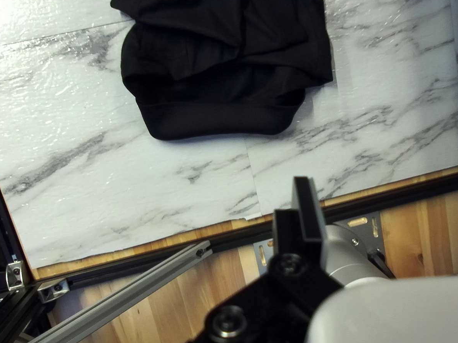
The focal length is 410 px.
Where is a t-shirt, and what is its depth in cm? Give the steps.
Pixel: (221, 115)
Edge pixels: (121, 59), (330, 48)
Size in the image = sqrt((330 - 121)**2 + (59 - 48)**2) = 209 px
True size ~ 25.2 cm
Distance = focal length * true size / size in the image = 410 * 25.2 / 209 = 49.4 cm
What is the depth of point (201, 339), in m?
0.09
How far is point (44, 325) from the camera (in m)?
0.54
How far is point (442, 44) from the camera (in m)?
0.55
